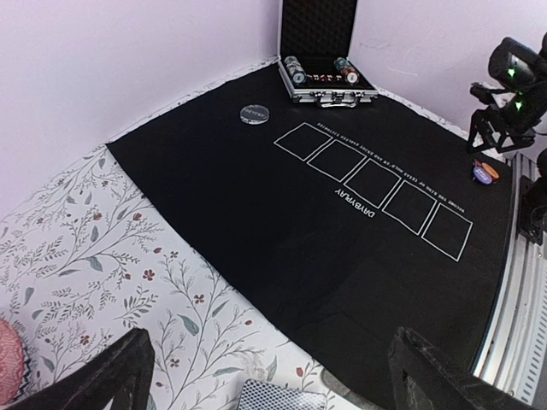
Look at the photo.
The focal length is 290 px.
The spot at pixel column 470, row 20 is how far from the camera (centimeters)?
47.6 cm.
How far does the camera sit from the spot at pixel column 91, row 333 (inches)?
11.7 in.
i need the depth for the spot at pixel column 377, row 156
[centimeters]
52.0 cm.
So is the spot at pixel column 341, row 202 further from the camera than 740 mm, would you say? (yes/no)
No.
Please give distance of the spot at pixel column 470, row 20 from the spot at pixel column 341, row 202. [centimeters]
55.2 cm.
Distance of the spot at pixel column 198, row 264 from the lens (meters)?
0.373 m.
